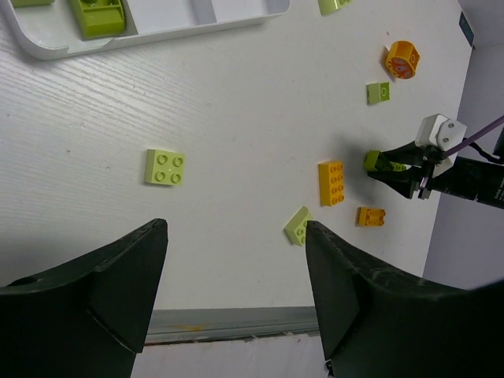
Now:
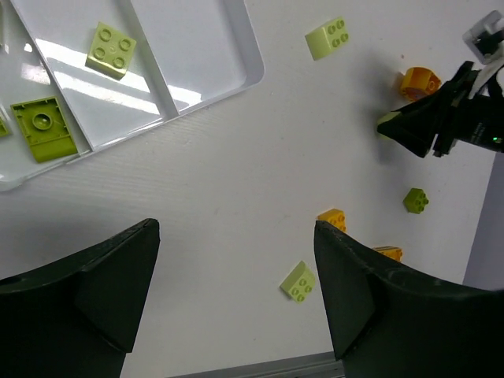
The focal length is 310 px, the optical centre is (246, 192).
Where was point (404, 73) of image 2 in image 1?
[389, 48]
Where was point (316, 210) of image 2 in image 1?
[318, 158]
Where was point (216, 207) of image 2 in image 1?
[234, 134]
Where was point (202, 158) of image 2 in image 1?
[225, 81]
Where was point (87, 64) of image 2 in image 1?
out of view
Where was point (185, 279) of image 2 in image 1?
[201, 203]
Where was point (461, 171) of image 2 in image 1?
hidden
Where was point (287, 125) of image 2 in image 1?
[297, 69]
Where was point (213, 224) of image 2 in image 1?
[230, 150]
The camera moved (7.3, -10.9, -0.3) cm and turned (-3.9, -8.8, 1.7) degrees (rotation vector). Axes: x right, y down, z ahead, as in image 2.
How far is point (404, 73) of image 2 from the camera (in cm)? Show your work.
Match in image 1: (389, 48)
Lens distortion: small
Without the rotation = (389, 48) rotated by (3.9, 8.8, -1.7) degrees = (453, 1)
Shift in y = 1 - 73 = -72 px
Pixels from centre = 1 - 192 = -191 px
Depth = (focal length × move down - pixels from centre × move ahead) / shift = (310 × (-10.9) - (-191) × (-0.3)) / (-72) = (-3379 - 57.3) / (-72) = -3436.3 / (-72) = 47.7 cm
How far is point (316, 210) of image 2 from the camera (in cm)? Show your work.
Match in image 1: (318, 158)
Lens distortion: small
Without the rotation = (318, 158) rotated by (3.9, 8.8, -1.7) degrees = (370, 131)
Shift in y = 131 - 210 = -79 px
Pixels from centre = 131 - 192 = -61 px
Depth = (focal length × move down - pixels from centre × move ahead) / shift = (310 × (-10.9) - (-61) × (-0.3)) / (-79) = (-3379 - 18.3) / (-79) = -3397.3 / (-79) = 43.0 cm
